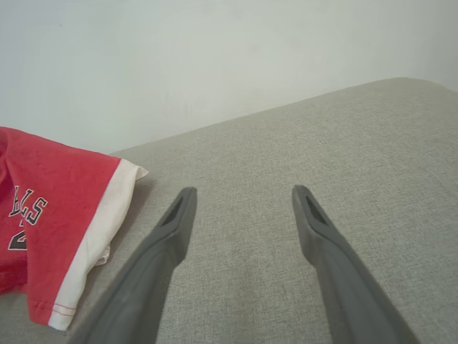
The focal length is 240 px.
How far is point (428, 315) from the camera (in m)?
0.137
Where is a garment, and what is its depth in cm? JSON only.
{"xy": [37, 225], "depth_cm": 20.4}
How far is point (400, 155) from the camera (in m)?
0.239
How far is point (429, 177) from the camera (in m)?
0.210
